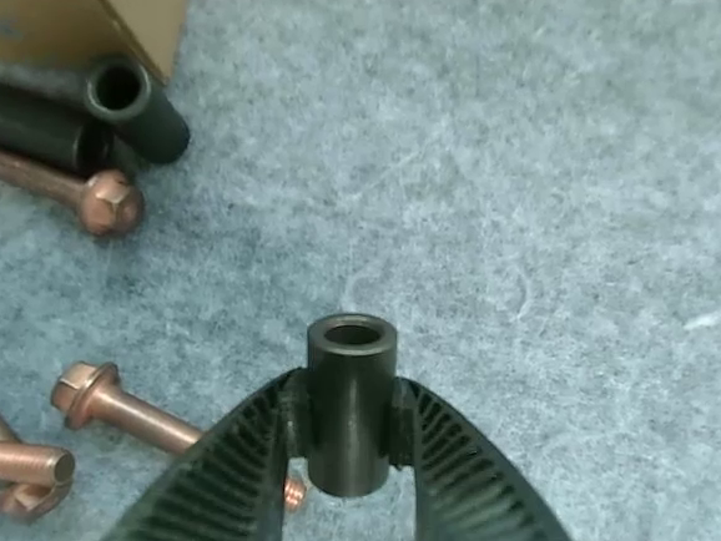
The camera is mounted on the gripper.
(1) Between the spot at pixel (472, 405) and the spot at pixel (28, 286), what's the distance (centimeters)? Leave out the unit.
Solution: 13.8
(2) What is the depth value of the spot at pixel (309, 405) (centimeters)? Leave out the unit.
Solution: 11.6
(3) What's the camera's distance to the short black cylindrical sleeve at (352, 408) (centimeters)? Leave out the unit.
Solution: 11.1
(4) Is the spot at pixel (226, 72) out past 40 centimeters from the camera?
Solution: no
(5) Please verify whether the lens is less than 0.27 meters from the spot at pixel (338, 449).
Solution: yes
